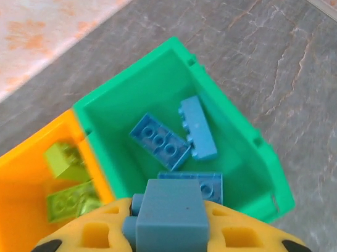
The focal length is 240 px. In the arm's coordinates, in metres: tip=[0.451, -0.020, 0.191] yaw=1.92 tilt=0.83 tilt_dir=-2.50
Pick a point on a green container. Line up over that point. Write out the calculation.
Green container: at (118, 130)
Going straight down, the gripper lands at: (219, 208)
Gap right in the picture: about -0.110 m
Gap up in the picture: about 0.087 m
Picture right, in the arm's axes = (cos(yaw), sin(yaw)) = (cos(1.92), sin(1.92)) = (-0.342, 0.940)
Picture up, in the arm's axes = (-sin(yaw), cos(yaw)) = (-0.940, -0.342)
Move = gap right * picture right + gap up * picture up = -0.110 * (-0.342, 0.940) + 0.087 * (-0.940, -0.342) = (-0.044, -0.133) m
Goal = tip + move = (0.451, -0.020) + (-0.044, -0.133) = (0.407, -0.153) m
Length of the move = sqrt((-0.044)^2 + (-0.133)^2) = 0.140 m
Already lined up (within 0.02 m)? 0.140 >= 0.02, so no
